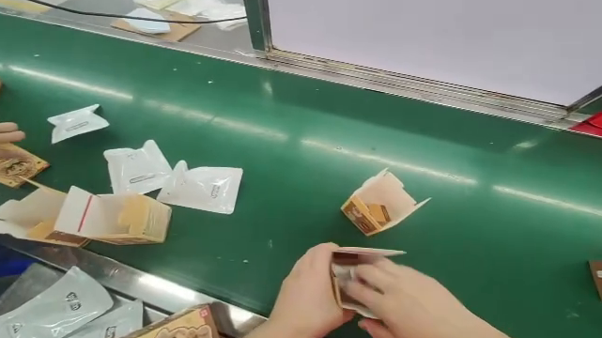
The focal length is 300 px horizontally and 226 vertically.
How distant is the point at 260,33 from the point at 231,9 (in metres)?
0.384

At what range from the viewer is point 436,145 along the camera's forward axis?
916mm

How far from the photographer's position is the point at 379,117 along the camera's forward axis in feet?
2.697

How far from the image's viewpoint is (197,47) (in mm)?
803

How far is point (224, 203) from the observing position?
568 mm

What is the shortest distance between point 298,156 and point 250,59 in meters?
0.427

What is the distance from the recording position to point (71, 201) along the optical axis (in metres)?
0.411

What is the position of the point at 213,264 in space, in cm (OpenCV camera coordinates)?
(-14.2, 19.7, 54.2)

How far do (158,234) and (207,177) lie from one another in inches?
5.42

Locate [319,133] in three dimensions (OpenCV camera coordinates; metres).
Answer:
(0.060, -0.155, 0.951)

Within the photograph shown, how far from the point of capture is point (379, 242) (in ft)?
1.832

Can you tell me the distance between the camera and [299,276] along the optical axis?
0.390 m

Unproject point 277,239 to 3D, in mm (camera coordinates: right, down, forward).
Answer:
(-40, 151, 551)

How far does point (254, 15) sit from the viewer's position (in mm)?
600

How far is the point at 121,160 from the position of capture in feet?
1.963
